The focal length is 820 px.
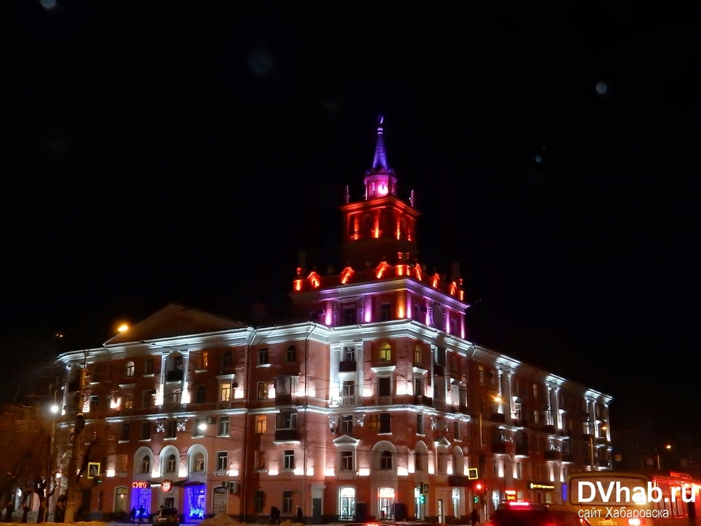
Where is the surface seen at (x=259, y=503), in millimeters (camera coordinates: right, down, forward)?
(-7066, 18699, 63906)

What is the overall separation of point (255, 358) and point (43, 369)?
1674 cm

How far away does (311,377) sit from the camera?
214 feet

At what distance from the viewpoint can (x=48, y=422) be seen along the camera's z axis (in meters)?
55.6

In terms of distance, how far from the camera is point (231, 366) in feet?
225

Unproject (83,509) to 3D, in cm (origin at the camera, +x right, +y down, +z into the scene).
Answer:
(-2323, 2150, 7156)

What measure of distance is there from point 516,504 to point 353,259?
50.8 meters

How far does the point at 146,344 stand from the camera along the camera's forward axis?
73.2m

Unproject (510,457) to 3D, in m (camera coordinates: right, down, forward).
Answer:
(15.04, 18.22, 77.06)

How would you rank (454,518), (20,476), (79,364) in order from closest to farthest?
1. (20,476)
2. (454,518)
3. (79,364)

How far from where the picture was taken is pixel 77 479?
3750 cm

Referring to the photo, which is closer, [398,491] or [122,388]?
[398,491]

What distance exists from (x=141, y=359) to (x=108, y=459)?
30.0 ft

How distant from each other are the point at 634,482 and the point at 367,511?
34.7 meters

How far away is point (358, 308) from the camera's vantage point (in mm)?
68375

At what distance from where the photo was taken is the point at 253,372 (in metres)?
67.8

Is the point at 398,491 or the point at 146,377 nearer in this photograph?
the point at 398,491

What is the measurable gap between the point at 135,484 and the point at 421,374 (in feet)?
84.0

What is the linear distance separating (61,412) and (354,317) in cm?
2969

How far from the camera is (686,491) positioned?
36.5 m

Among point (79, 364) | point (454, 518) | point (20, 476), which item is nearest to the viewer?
point (20, 476)

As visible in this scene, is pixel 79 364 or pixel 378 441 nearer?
pixel 378 441

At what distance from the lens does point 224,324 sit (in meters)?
69.2
